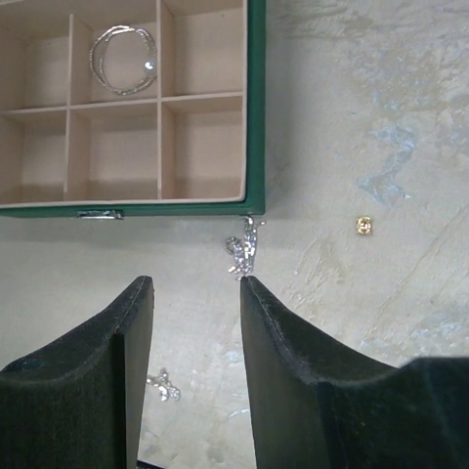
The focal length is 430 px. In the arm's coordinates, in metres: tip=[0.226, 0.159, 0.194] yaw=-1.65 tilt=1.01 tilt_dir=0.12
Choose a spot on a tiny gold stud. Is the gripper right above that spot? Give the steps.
Tiny gold stud: pixel (363, 222)
Where the gripper would land: (273, 280)
Error right in the picture ≈ 0.067 m
Error up in the picture ≈ 0.041 m
Picture right, in the arm's axes = (cos(yaw), sin(yaw)) = (cos(-1.65), sin(-1.65)) = (-0.079, -0.997)
Picture up, in the arm's axes = (-sin(yaw), cos(yaw)) = (0.997, -0.079)
Move = error right * picture right + error up * picture up = 0.067 * (-0.079, -0.997) + 0.041 * (0.997, -0.079) = (0.036, -0.070) m
Target = tip + move = (0.226, 0.159) + (0.036, -0.070) = (0.262, 0.089) m
Length of the move = sqrt(0.036^2 + (-0.070)^2) = 0.079 m
Lined up (within 0.02 m)? 0.079 >= 0.02, so no
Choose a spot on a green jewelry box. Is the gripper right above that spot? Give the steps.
Green jewelry box: pixel (87, 153)
Where the gripper would land: (273, 280)
Error right in the picture ≈ -0.155 m
Error up in the picture ≈ 0.109 m
Picture right, in the arm's axes = (cos(yaw), sin(yaw)) = (cos(-1.65), sin(-1.65)) = (-0.079, -0.997)
Picture up, in the arm's axes = (-sin(yaw), cos(yaw)) = (0.997, -0.079)
Move = error right * picture right + error up * picture up = -0.155 * (-0.079, -0.997) + 0.109 * (0.997, -0.079) = (0.121, 0.146) m
Target = tip + move = (0.226, 0.159) + (0.121, 0.146) = (0.347, 0.305) m
Length of the move = sqrt(0.121^2 + 0.146^2) = 0.190 m
Lined up (within 0.02 m)? 0.190 >= 0.02, so no
